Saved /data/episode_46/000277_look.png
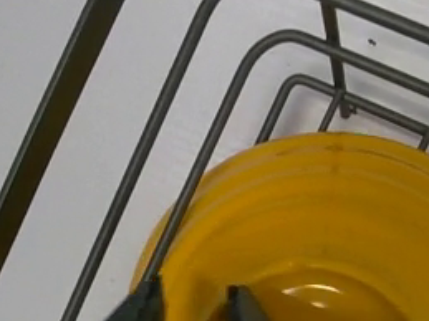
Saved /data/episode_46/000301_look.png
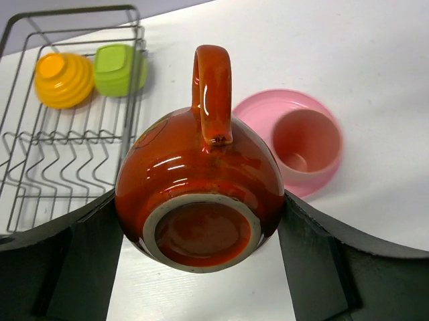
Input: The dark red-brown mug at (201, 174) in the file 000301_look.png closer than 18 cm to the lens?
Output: Yes.
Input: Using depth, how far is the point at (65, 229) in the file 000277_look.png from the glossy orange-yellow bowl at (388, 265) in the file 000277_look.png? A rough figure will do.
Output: 13 cm.
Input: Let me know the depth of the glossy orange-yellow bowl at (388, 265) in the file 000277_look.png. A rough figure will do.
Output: 16 cm.
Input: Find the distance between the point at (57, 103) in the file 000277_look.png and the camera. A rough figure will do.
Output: 13 cm.
